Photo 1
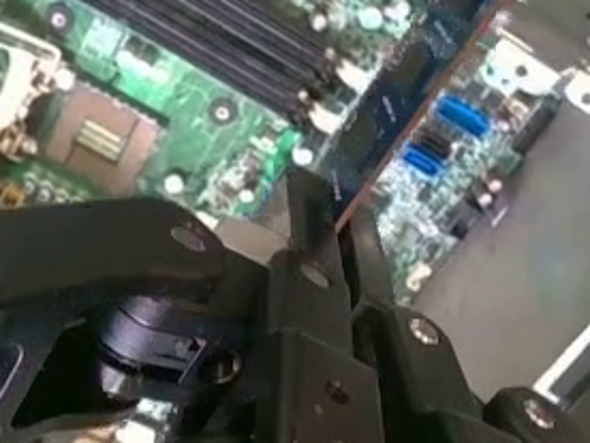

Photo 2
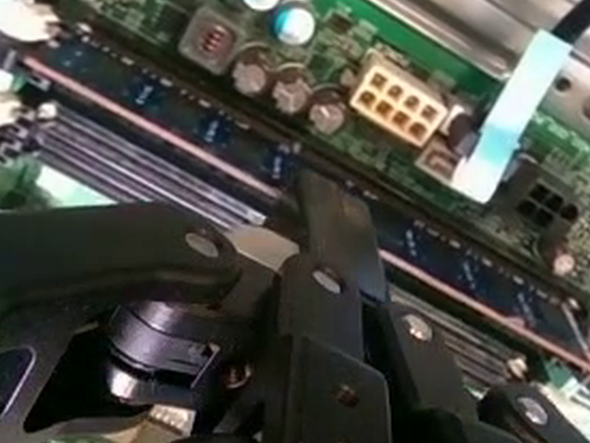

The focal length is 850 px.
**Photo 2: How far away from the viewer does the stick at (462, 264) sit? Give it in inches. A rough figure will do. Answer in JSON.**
{"result_in": 7}

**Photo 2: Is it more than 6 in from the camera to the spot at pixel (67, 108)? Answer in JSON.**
{"result": true}

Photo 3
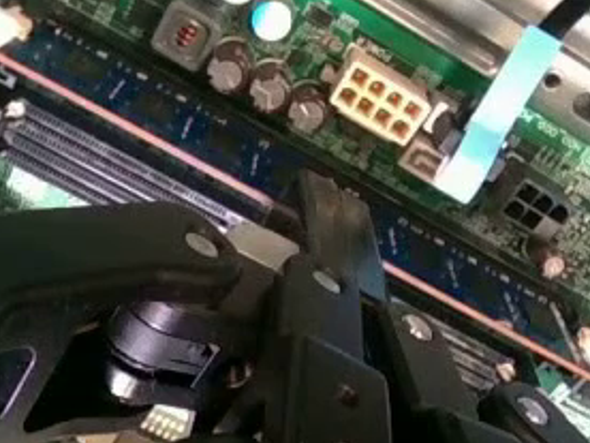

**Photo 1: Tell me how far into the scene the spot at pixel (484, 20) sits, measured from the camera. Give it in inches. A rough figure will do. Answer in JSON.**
{"result_in": 5}

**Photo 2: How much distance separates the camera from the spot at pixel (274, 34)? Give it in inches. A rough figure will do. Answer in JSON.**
{"result_in": 7}

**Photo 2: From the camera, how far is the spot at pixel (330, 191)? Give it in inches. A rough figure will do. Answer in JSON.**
{"result_in": 6}

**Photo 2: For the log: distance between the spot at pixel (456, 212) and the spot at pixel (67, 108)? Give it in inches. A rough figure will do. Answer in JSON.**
{"result_in": 4}

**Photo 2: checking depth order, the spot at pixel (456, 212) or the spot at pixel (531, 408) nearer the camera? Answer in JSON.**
{"result": "spot at pixel (531, 408)"}

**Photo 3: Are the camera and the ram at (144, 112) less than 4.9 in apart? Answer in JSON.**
{"result": false}

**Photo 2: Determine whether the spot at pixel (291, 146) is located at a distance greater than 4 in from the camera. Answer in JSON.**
{"result": true}

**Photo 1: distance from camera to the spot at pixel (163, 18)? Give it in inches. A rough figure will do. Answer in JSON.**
{"result_in": 13}

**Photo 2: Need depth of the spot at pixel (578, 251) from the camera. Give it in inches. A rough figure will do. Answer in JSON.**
{"result_in": 8}

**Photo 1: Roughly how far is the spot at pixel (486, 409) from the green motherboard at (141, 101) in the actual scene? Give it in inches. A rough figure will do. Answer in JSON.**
{"result_in": 11}

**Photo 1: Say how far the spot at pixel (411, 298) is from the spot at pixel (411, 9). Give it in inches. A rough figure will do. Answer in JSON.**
{"result_in": 5}

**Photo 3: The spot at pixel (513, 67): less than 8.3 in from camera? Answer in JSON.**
{"result": true}

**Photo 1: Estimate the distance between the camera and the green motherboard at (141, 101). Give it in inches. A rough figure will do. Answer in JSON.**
{"result_in": 14}

